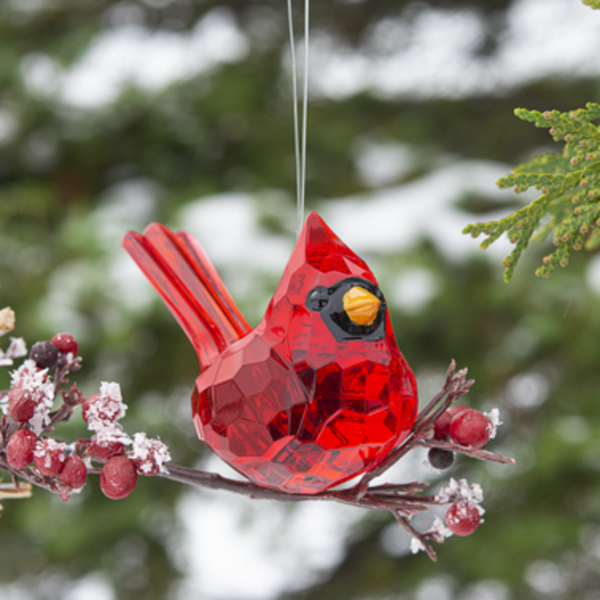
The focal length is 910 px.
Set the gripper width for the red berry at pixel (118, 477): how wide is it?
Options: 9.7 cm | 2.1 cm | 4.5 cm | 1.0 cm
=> 1.0 cm
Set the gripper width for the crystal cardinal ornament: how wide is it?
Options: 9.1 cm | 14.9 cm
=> 9.1 cm
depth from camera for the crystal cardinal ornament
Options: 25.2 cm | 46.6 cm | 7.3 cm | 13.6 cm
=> 25.2 cm
